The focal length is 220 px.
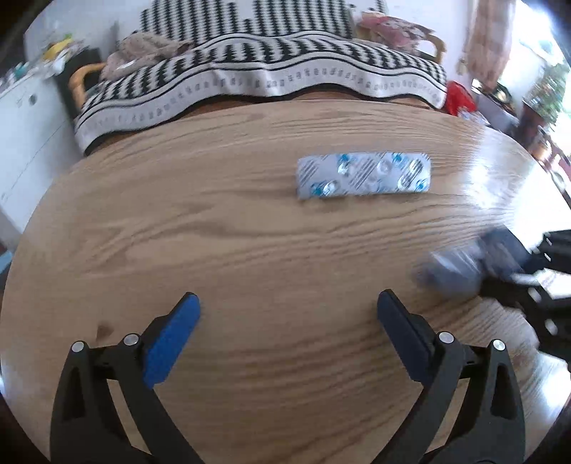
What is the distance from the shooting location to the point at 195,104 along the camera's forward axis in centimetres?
61.4

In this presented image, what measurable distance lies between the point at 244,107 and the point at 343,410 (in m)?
0.336

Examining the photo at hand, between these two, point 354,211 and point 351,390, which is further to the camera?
point 354,211

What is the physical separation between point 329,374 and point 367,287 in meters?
0.055

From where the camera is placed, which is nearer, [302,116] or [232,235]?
[232,235]

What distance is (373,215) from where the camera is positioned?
0.153 meters

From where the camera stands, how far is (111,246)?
0.140 m

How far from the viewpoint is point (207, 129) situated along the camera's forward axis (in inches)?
9.24

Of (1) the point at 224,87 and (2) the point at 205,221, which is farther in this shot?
(1) the point at 224,87

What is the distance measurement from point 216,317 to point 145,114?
802 millimetres

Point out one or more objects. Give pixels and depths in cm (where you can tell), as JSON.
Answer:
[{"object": "crumpled brownish cloth", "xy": [143, 49]}, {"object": "pinkish patterned cushion", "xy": [395, 26]}, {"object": "black-and-white striped blanket", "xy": [271, 67], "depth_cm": 57.7}, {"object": "curved wooden armrest", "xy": [80, 76]}, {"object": "round wooden table", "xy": [221, 249], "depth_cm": 13.8}]

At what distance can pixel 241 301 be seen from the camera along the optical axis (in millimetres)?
118

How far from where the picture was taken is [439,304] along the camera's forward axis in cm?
11.1

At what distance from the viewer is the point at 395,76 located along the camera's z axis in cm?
64.5

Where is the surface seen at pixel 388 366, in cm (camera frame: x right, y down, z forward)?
(5.6, 7.3, 9.3)

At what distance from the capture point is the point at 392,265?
12.9cm

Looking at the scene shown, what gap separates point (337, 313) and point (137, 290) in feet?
0.426

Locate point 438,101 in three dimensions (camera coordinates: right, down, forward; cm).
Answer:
(74.3, -63.3, 73.7)
